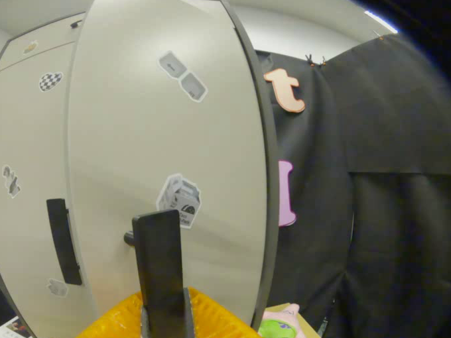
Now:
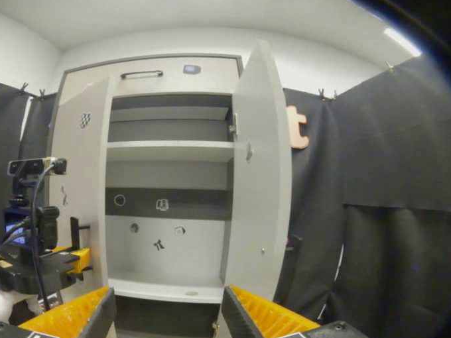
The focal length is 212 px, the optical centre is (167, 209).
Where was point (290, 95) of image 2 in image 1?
[277, 58]
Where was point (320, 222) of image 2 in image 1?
[327, 187]
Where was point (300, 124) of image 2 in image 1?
[293, 88]
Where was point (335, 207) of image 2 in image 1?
[341, 175]
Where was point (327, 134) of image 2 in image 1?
[322, 98]
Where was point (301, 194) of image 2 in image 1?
[305, 158]
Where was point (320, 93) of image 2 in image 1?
[308, 58]
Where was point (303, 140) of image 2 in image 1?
[298, 104]
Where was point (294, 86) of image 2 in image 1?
[279, 51]
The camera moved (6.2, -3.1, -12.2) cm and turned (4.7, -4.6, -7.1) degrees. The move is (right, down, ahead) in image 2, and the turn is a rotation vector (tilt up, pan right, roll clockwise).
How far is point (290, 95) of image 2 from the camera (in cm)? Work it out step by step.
Match in image 1: (277, 58)
Lens distortion: too large to triangulate
Depth by eye ≈ 85.2 cm
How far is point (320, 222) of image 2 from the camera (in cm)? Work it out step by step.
Match in image 1: (327, 187)
Lens distortion: too large to triangulate
Depth by eye ≈ 83.7 cm
